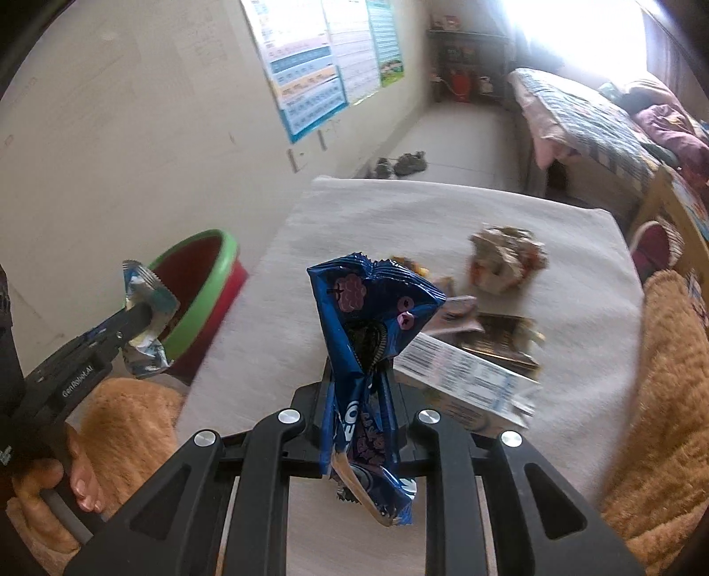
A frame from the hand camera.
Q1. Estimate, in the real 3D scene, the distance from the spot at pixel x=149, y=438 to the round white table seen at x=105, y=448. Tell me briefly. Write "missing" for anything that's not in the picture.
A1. missing

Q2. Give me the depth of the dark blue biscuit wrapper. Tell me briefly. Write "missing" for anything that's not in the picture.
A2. About 10.6 cm from the camera.

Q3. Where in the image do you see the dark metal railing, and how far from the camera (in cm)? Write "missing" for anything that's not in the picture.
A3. missing

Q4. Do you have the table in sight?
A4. yes

